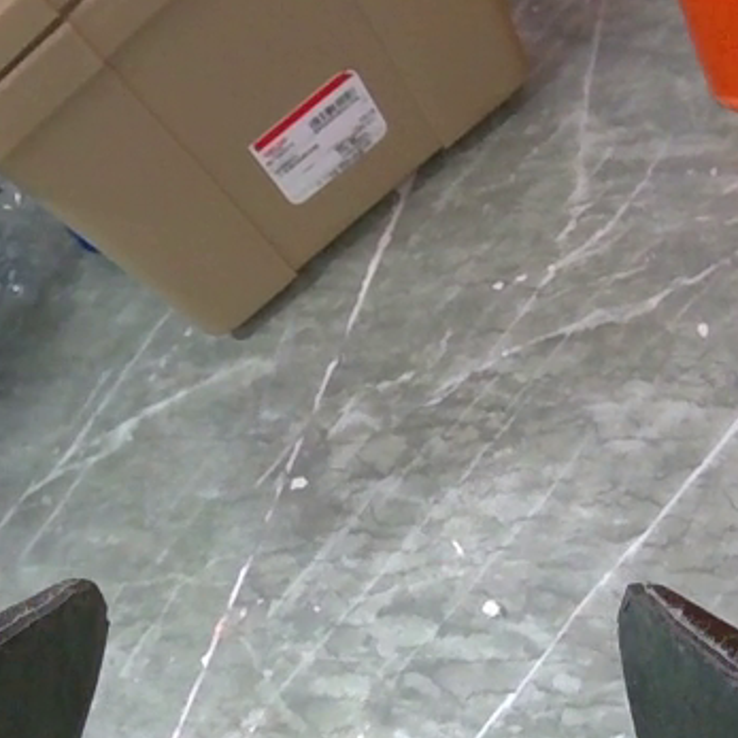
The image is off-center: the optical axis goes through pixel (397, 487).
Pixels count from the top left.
Operator: Measured from the camera, what are the coordinates of the white sticker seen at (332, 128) along x right, y down, z forward? Please use m.
Robot: (-0.028, -0.155, 0.398)
